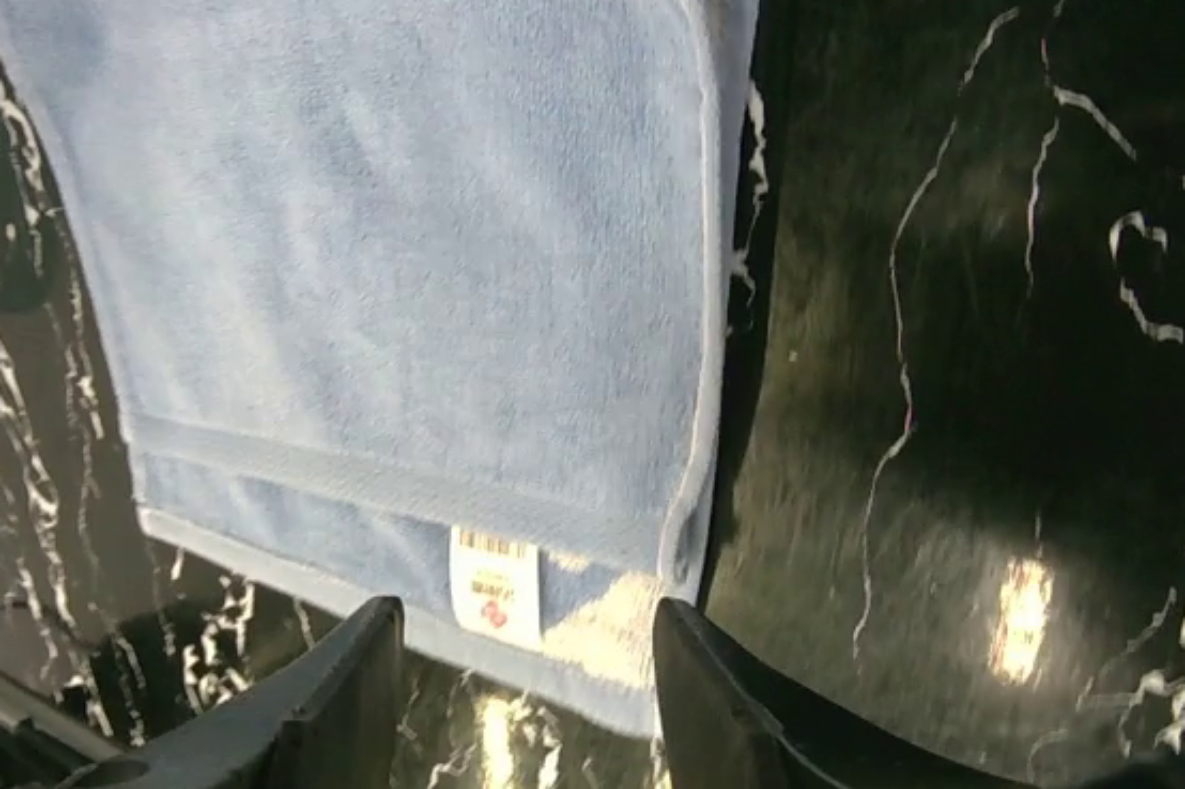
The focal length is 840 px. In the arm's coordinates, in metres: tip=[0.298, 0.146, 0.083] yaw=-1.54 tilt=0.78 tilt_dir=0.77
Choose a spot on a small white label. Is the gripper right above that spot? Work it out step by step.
Small white label: pixel (493, 571)
Going straight down, the gripper lands at: (688, 511)
Offset right in the picture ≈ -0.060 m
Offset up in the picture ≈ -0.029 m
Picture right, in the arm's axes = (cos(yaw), sin(yaw)) = (cos(-1.54), sin(-1.54)) = (0.031, -1.000)
Picture up, in the arm's axes = (-sin(yaw), cos(yaw)) = (1.000, 0.031)
Move = offset right × picture right + offset up × picture up = -0.060 × (0.031, -1.000) + (-0.029) × (1.000, 0.031) = (-0.031, 0.059) m
New position = tip + move = (0.298, 0.146) + (-0.031, 0.059) = (0.267, 0.205) m
Length of the move = √((-0.031)² + 0.059²) = 0.067 m
Lined up (within 0.02 m)? 0.067 ≥ 0.02, so no
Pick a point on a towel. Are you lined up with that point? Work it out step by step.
Towel: pixel (403, 231)
Going straight down, the gripper lands at: (688, 511)
Offset right in the picture ≈ -0.082 m
Offset up in the picture ≈ 0.065 m
Picture right, in the arm's axes = (cos(yaw), sin(yaw)) = (cos(-1.54), sin(-1.54)) = (0.031, -1.000)
Picture up, in the arm's axes = (-sin(yaw), cos(yaw)) = (1.000, 0.031)
Move = offset right × picture right + offset up × picture up = -0.082 × (0.031, -1.000) + 0.065 × (1.000, 0.031) = (0.062, 0.084) m
New position = tip + move = (0.298, 0.146) + (0.062, 0.084) = (0.360, 0.230) m
Length of the move = √(0.062² + 0.084²) = 0.104 m
Lined up (within 0.02 m)? 0.104 ≥ 0.02, so no
